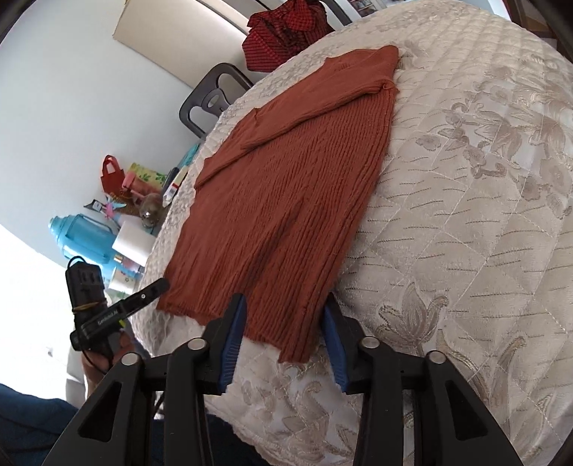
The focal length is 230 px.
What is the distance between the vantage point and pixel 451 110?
10.8 cm

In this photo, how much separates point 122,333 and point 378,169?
0.27 m

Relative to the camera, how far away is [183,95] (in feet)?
3.44

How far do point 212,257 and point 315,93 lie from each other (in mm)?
218

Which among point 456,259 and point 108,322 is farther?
point 108,322

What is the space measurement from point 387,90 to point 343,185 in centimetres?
10.5

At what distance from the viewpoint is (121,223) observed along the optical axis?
600 mm

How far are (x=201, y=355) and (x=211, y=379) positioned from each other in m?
0.01

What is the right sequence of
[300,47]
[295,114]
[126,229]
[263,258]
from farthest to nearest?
1. [300,47]
2. [126,229]
3. [295,114]
4. [263,258]

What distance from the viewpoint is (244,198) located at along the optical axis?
0.22 meters

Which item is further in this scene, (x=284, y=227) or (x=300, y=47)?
(x=300, y=47)

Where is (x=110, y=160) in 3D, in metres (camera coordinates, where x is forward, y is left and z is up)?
(0.719, 0.739, 0.315)

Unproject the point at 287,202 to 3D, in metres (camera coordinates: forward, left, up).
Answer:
(0.167, 0.000, 0.022)

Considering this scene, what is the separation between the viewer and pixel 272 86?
1.479 feet

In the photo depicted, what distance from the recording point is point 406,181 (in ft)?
0.38

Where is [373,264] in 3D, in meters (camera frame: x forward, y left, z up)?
(0.109, -0.044, -0.016)

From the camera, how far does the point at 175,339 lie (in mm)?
217

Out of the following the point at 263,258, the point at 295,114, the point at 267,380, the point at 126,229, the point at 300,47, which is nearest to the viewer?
the point at 267,380

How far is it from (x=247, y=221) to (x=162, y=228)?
0.39 metres

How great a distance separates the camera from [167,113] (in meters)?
0.97

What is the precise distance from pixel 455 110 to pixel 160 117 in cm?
124.6

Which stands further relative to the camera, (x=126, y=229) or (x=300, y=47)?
(x=300, y=47)

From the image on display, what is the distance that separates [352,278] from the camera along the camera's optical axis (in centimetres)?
11.3
